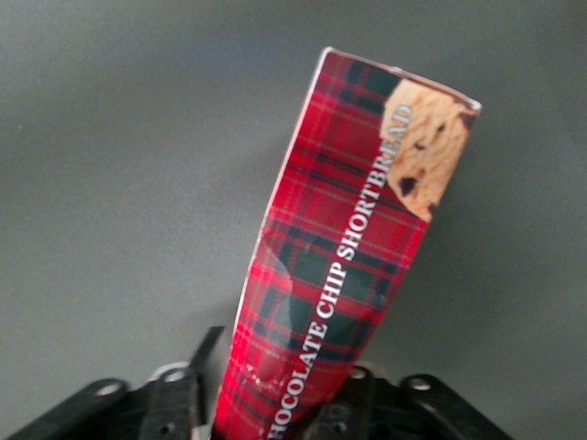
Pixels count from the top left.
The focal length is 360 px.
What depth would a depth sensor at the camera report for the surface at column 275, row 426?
around 8.3 cm
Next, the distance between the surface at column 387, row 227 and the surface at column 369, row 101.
around 2.8 cm
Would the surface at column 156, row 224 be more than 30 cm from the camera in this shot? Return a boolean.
false
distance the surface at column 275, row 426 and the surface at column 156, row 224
around 11.6 cm
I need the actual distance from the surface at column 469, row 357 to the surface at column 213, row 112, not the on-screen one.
around 17.2 cm
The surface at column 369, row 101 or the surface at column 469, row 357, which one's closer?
the surface at column 369, row 101
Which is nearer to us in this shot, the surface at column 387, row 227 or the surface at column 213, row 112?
the surface at column 387, row 227
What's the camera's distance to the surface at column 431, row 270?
around 17.2 cm
